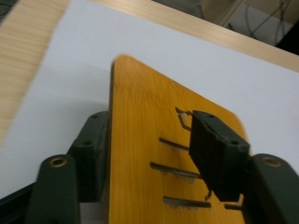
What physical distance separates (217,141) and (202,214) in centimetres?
3.9

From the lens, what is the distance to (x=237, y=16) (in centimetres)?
215.2

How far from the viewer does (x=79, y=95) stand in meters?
0.152

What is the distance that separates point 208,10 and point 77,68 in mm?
1969

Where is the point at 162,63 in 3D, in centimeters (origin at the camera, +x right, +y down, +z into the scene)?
(1.4, -5.0, 21.2)

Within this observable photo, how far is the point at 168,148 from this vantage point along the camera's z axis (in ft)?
0.340

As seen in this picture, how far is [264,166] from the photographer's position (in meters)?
0.065

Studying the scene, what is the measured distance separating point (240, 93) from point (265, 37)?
2193mm

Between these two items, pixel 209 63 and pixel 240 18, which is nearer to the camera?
pixel 209 63

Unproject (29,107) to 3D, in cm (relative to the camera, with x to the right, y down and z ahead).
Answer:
(-8.2, -0.3, 13.3)

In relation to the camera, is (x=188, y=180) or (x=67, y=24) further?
(x=67, y=24)

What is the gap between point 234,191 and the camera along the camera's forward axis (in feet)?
0.254

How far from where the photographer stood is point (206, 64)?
0.241 m

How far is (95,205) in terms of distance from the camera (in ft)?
0.320

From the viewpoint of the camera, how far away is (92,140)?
72 mm

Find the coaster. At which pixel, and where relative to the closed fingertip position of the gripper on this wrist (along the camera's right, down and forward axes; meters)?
(161, 154), offset (0.005, 0.013, -0.016)

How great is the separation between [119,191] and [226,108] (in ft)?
0.536

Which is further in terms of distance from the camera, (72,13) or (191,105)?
(72,13)
